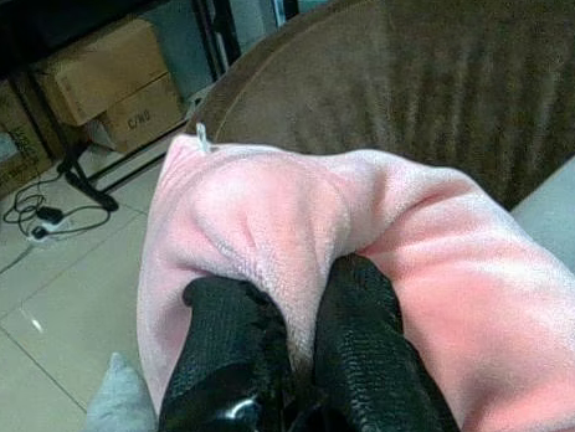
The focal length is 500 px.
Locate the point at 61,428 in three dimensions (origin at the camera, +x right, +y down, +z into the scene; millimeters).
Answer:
(-485, 460, 1042)

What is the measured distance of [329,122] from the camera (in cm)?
70.0

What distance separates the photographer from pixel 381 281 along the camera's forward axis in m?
0.078

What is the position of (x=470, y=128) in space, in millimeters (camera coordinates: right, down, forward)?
(228, -109, 656)

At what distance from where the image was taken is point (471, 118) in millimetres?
652

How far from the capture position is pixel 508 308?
9.7 cm

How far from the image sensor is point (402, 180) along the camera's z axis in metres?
0.115

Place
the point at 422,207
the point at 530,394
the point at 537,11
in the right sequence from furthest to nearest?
the point at 537,11, the point at 422,207, the point at 530,394

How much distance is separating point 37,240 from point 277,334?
5.639ft

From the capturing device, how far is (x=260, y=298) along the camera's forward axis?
7.1cm

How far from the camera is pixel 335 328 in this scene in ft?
0.222

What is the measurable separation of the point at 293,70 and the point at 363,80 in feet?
0.308

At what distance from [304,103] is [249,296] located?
25.25 inches

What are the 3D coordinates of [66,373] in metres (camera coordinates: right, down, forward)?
(-0.524, 0.375, 1.156)

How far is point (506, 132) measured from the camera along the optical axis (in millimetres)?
635

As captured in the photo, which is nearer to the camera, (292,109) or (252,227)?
(252,227)

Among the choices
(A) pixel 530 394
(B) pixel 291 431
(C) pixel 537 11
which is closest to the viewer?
(B) pixel 291 431

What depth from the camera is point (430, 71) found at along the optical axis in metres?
0.665

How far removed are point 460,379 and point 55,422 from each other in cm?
118.3

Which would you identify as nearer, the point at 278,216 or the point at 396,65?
the point at 278,216

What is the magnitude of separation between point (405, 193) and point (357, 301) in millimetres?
47

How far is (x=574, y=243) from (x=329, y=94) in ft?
1.214

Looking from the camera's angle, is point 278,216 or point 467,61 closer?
point 278,216
